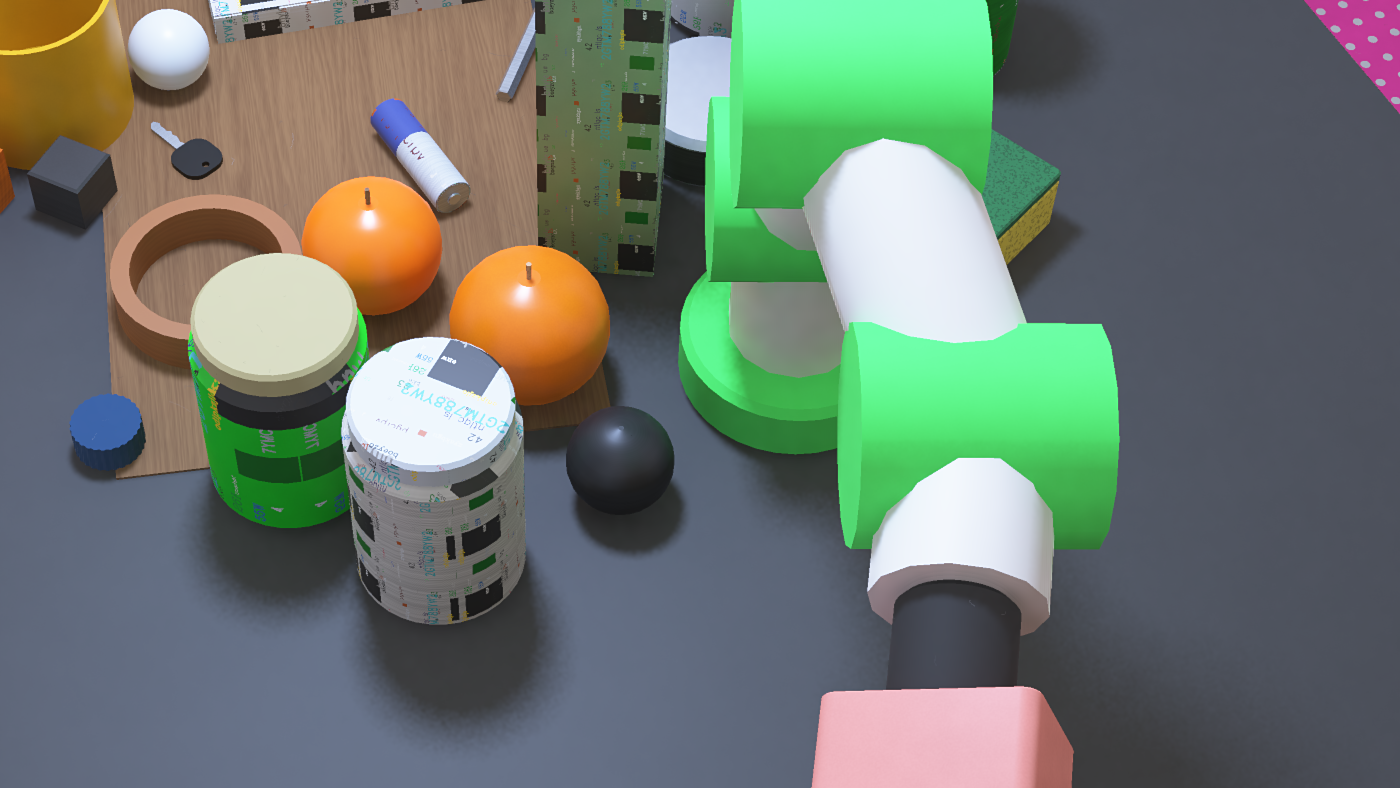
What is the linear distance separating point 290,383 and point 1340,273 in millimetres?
560

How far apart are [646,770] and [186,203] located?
0.387 m

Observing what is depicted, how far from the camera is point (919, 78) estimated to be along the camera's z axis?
3.061 feet

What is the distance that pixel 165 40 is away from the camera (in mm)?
1331

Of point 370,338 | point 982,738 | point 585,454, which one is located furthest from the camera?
point 370,338

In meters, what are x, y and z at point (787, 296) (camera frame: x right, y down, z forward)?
(0.041, -0.045, 1.175)

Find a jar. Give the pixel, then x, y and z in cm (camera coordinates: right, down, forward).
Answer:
[435, 480], at (-11.2, 3.7, 107.7)

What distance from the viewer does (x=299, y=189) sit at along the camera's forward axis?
1.325 m

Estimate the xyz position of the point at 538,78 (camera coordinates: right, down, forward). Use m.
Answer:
(-0.076, -0.148, 1.188)

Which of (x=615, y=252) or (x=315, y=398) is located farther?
(x=615, y=252)

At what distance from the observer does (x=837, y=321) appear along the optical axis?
3.919ft

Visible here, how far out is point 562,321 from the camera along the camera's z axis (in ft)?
3.925

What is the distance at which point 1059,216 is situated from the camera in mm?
1338

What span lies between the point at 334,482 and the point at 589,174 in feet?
0.654

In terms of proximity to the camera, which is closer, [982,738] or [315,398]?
[982,738]

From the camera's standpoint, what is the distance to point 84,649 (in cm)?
115.3

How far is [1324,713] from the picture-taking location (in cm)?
116.1

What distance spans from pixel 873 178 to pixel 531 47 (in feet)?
1.607

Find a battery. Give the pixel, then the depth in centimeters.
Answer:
(420, 155), 131.5 centimeters
